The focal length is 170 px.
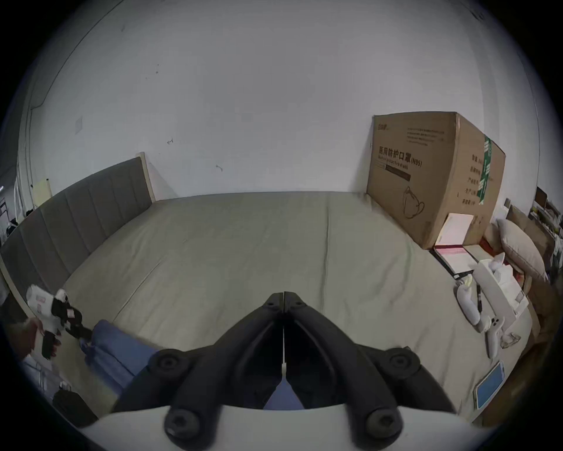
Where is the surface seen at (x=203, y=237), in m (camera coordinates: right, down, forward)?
(-0.284, 0.043, 0.568)

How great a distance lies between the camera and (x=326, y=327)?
2.70 inches

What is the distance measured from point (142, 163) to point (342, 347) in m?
1.374

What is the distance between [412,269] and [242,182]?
0.954 m

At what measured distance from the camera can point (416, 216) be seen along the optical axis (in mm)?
516

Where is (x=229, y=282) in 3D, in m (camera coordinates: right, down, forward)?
(-0.131, 0.140, 0.389)

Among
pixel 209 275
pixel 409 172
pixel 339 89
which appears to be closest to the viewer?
pixel 209 275

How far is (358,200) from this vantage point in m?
0.855

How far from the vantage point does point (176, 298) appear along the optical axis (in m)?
0.331

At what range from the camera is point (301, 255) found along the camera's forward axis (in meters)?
0.472

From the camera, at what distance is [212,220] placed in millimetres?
687

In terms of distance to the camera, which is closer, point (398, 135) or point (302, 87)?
point (398, 135)

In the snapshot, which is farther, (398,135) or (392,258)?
(398,135)

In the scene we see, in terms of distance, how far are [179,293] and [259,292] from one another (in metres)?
0.206

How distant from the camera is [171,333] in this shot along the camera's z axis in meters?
0.251

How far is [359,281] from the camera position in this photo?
376 millimetres

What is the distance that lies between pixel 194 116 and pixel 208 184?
1.470 ft

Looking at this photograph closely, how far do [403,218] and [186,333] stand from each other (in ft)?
2.775

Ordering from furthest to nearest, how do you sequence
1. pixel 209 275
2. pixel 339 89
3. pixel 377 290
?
pixel 339 89 > pixel 209 275 > pixel 377 290

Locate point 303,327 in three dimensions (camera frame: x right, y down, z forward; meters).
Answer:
(0.010, 0.049, 0.071)

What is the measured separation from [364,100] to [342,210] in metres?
0.677

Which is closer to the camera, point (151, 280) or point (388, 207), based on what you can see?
point (151, 280)

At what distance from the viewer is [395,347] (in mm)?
214
